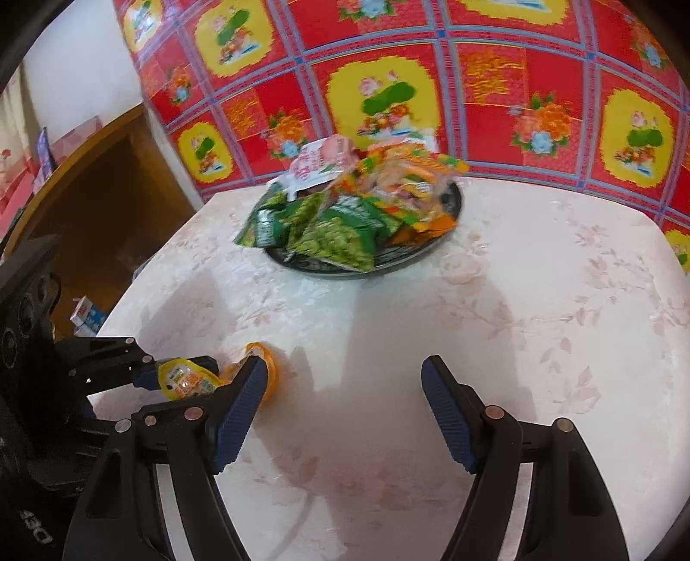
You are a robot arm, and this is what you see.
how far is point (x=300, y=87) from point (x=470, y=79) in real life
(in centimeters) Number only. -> 17.7
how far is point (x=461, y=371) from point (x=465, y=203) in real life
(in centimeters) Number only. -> 15.3
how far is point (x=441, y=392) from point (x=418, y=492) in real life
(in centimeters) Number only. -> 5.1
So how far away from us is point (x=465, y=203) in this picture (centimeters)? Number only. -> 20.8
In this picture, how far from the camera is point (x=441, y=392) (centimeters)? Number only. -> 9.0
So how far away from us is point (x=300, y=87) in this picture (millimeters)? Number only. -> 226
